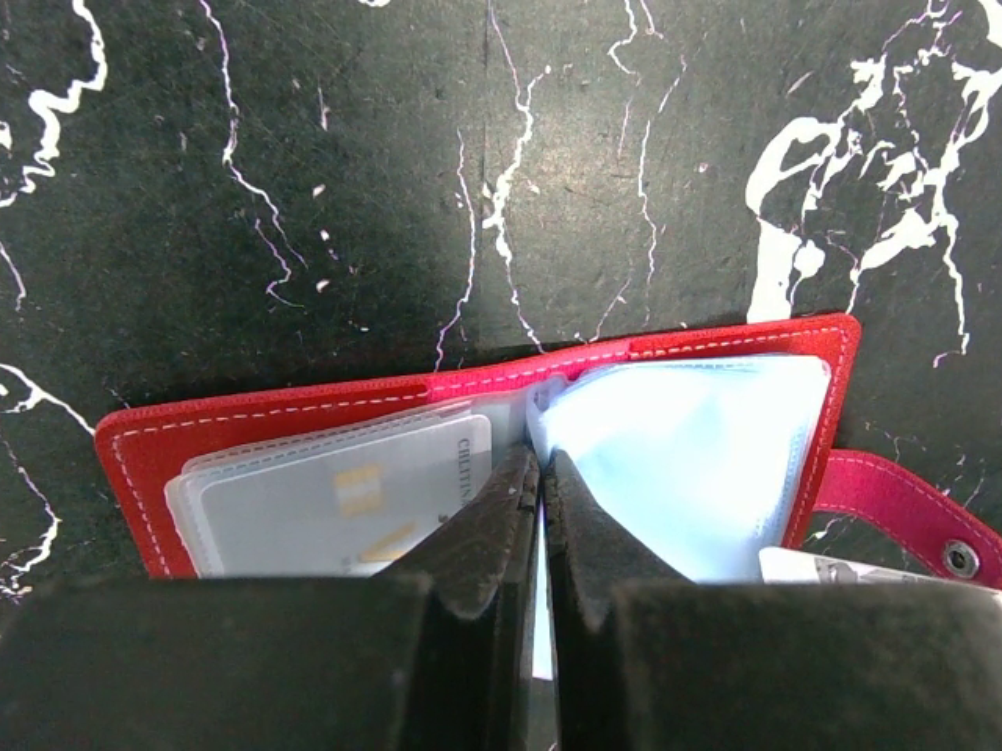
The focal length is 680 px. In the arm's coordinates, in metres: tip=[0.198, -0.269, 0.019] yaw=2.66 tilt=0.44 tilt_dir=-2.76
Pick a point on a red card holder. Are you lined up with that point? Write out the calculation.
Red card holder: pixel (858, 485)
Where the gripper would land: (533, 450)
Error right in the picture: about 0.084 m
Error up in the picture: about -0.020 m
Picture right, in the arm's axes = (cos(yaw), sin(yaw)) = (cos(2.66), sin(2.66)) = (-0.886, 0.463)
Picture up, in the arm's axes = (-sin(yaw), cos(yaw)) = (-0.463, -0.886)
Move = error right * picture right + error up * picture up = 0.084 * (-0.886, 0.463) + (-0.020) * (-0.463, -0.886) = (-0.065, 0.057) m
Target = tip + move = (0.198, -0.269) + (-0.065, 0.057) = (0.133, -0.212) m
Distance to move = sqrt((-0.065)^2 + 0.057^2) = 0.086 m
Lined up (within 0.02 m)? 0.086 >= 0.02, so no
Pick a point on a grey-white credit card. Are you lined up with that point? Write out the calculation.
Grey-white credit card: pixel (320, 512)
Where the gripper would land: (533, 450)
Error right in the picture: about -0.046 m
Error up in the picture: about 0.000 m
Picture right, in the arm's axes = (cos(yaw), sin(yaw)) = (cos(2.66), sin(2.66)) = (-0.886, 0.463)
Picture up, in the arm's axes = (-sin(yaw), cos(yaw)) = (-0.463, -0.886)
Move = error right * picture right + error up * picture up = -0.046 * (-0.886, 0.463) + 0.000 * (-0.463, -0.886) = (0.041, -0.021) m
Target = tip + move = (0.198, -0.269) + (0.041, -0.021) = (0.239, -0.290) m
Distance to move = sqrt(0.041^2 + (-0.021)^2) = 0.046 m
Lined up (within 0.02 m)? 0.046 >= 0.02, so no
